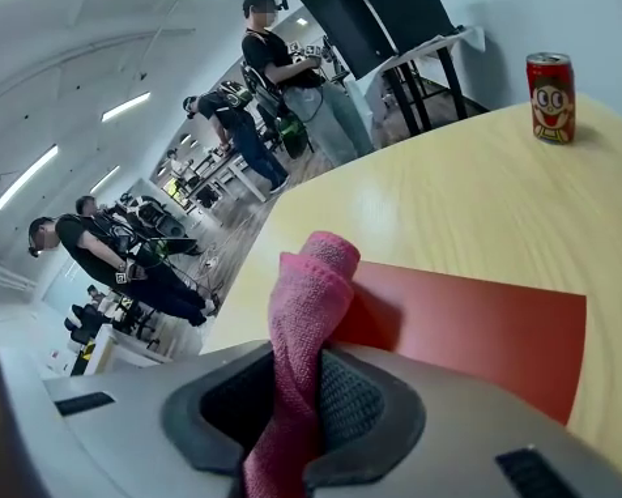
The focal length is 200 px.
### I'd like the distance from the camera to pixel (247, 195). Tell me briefly.
Looks like 326cm.

### How much farther off is pixel (180, 323) than pixel (328, 272)? Tell me briefly.
Something like 180cm.

### Need the farther of pixel (132, 311) and pixel (337, 249) from the camera. Answer in a sentence.
That's pixel (132, 311).

### Let me know the depth of pixel (463, 251). Tell me briefly.
Close to 14cm.

### depth from camera for pixel (252, 215)
Answer in a sentence.
The camera is 256cm from pixel (252, 215).

### Distance, pixel (132, 311) to pixel (337, 249)? Answer in a sentence.
The distance is about 335cm.

### What's the 3D distance pixel (247, 195) to pixel (252, 215)? Tell me briefly.
Roughly 91cm.

